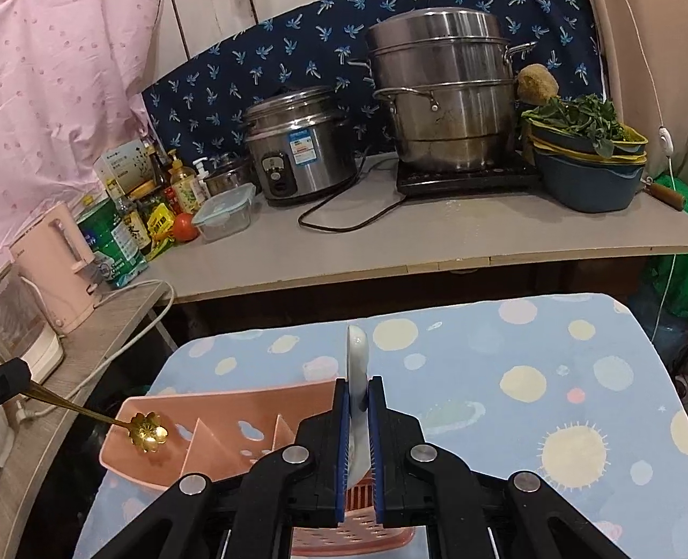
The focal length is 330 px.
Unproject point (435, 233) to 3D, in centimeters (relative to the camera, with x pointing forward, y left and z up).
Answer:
(50.6, -14.3, 7.4)

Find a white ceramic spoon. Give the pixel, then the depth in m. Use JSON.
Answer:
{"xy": [357, 370], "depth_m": 0.110}

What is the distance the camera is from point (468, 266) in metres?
0.433

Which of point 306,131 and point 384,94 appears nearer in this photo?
point 384,94

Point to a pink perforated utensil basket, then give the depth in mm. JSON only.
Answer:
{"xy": [228, 424], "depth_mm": 196}

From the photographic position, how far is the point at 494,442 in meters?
0.240

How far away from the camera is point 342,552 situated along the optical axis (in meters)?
0.190

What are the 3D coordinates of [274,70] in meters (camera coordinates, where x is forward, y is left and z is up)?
(0.830, 0.210, 0.625)

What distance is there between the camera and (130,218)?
2.572 feet

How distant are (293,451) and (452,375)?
277mm

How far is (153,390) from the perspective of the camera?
0.429m

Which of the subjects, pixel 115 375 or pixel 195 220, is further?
pixel 195 220

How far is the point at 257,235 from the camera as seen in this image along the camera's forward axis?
68.7 cm

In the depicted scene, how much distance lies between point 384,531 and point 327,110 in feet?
2.481

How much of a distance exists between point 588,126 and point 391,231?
37.3cm

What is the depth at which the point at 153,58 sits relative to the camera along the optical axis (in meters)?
0.883

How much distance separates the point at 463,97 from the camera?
486mm

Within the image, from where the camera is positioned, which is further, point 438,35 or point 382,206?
point 382,206
